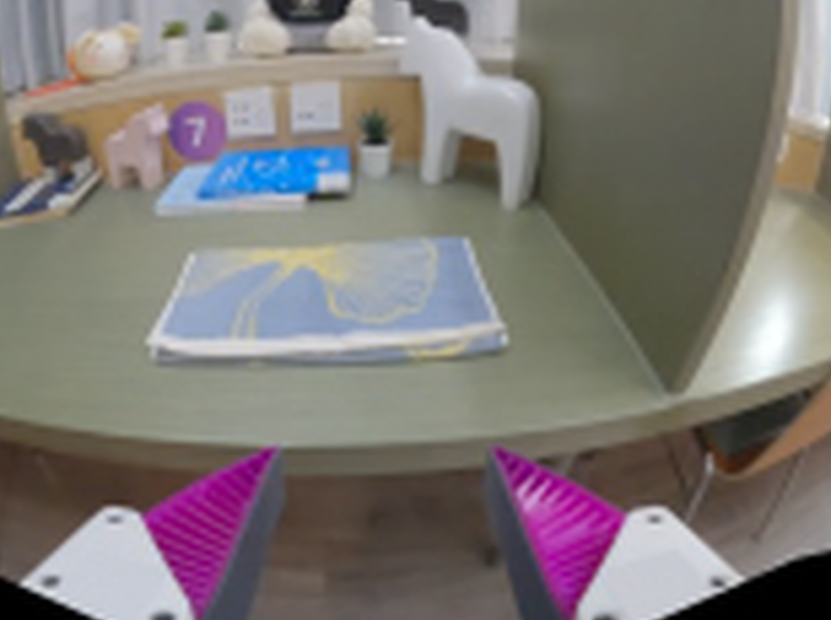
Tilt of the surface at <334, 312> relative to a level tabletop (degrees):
2
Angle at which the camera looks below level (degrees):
39
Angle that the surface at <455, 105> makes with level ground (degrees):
88
